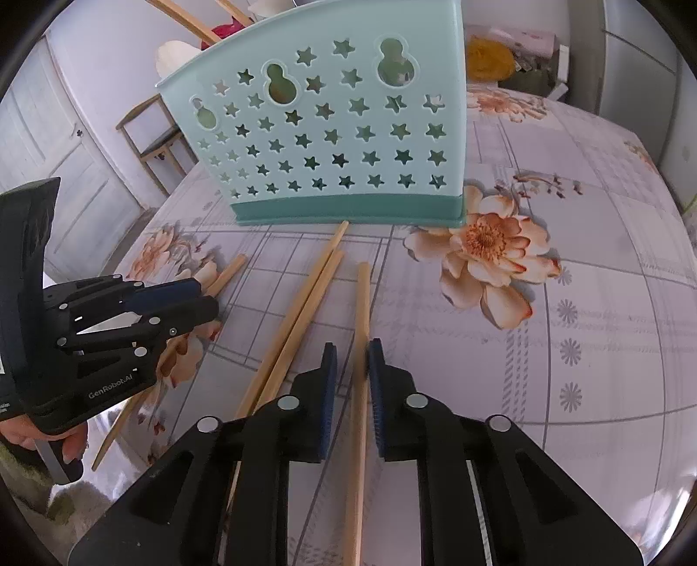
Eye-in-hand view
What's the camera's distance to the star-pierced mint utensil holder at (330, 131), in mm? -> 129
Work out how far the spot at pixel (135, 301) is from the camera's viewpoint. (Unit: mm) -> 134
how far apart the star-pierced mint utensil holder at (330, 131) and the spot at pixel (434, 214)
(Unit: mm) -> 82
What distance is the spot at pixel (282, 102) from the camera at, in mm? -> 116
